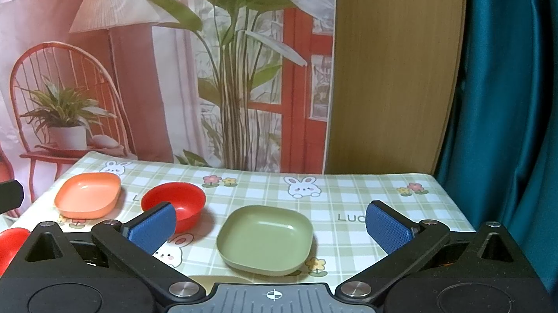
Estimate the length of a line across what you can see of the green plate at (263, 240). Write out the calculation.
Actual size ≈ 15.4 cm
Edges: (219, 232), (310, 248)
Size in pixels = sqrt((310 - 219)^2 + (248 - 232)^2) = 92 px
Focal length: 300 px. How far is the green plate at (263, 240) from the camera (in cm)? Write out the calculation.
Depth = focal length * actual size / size in pixels = 300 * 15.4 / 92 = 50.2 cm
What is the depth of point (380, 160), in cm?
72.9
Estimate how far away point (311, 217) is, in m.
0.553
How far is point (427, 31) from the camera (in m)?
0.579
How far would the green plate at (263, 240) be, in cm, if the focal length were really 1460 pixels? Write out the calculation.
Depth = focal length * actual size / size in pixels = 1460 * 15.4 / 92 = 244.4 cm
